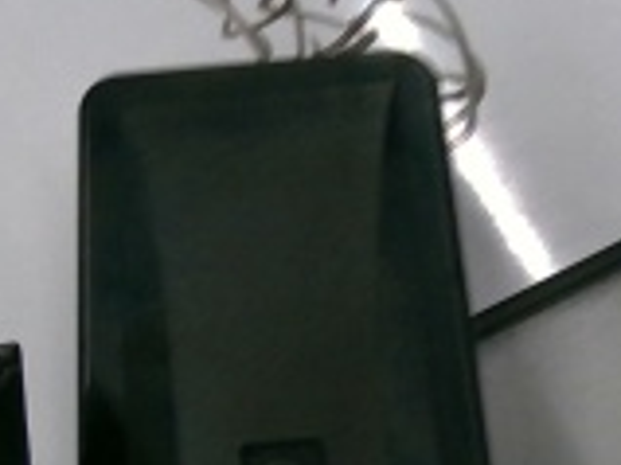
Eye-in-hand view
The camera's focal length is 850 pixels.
what is distance between the point at x=87, y=21 and the point at x=603, y=72
(Unit: centimeters) Answer in a sentence.
The Euclidean distance from the point at x=87, y=21 to the point at x=603, y=72 measures 9.5 cm.
From where this photo was taken, how far away is the point at x=236, y=248? (Unit: centimeters) Answer in a sentence.
The camera depth at the point at x=236, y=248 is 10.8 cm.
please estimate depth for the point at x=87, y=369
(Unit: centimeters) Answer in a sentence.
The distance from the camera to the point at x=87, y=369 comes out to 10.3 cm.
How far away from the viewer does the point at x=68, y=21 sit? (Unit: centimeters) Answer in a sentence.
Along the camera's viewing axis, the point at x=68, y=21 is 16.5 cm out.
